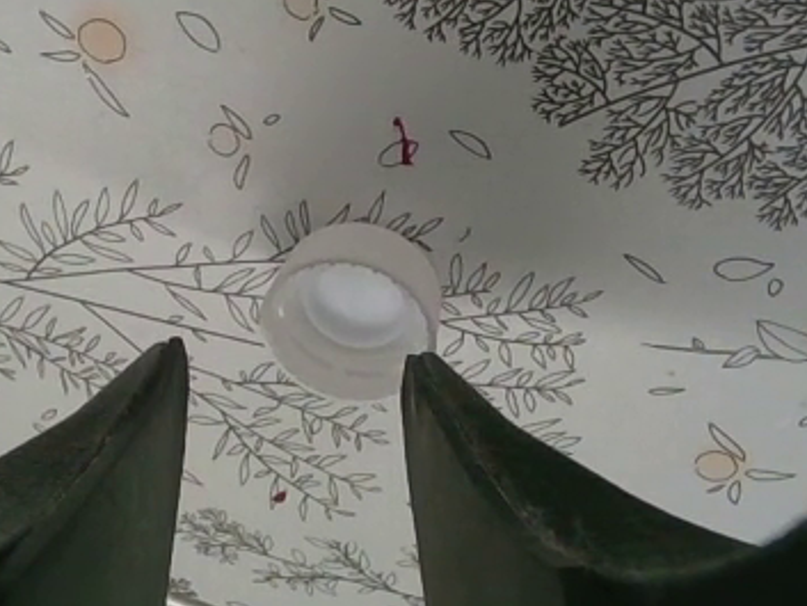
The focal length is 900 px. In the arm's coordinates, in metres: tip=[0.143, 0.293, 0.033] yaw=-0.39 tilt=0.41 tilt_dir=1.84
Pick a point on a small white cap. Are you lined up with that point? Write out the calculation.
Small white cap: pixel (353, 305)
Going straight down, the gripper lands at: (311, 324)
Offset right in the image ≈ 0.007 m
Offset up in the image ≈ 0.005 m
Image right, in the arm's axes = (cos(yaw), sin(yaw)) = (cos(-0.39), sin(-0.39)) = (0.925, -0.380)
Image up, in the arm's axes = (-sin(yaw), cos(yaw)) = (0.380, 0.925)
Move = offset right · image right + offset up · image up = 0.007 · (0.925, -0.380) + 0.005 · (0.380, 0.925) = (0.008, 0.002) m
New position = tip + move = (0.143, 0.293) + (0.008, 0.002) = (0.151, 0.295) m
Distance to move = √(0.008² + 0.002²) = 0.008 m
Lined up (within 0.02 m)? 0.008 < 0.02, so yes
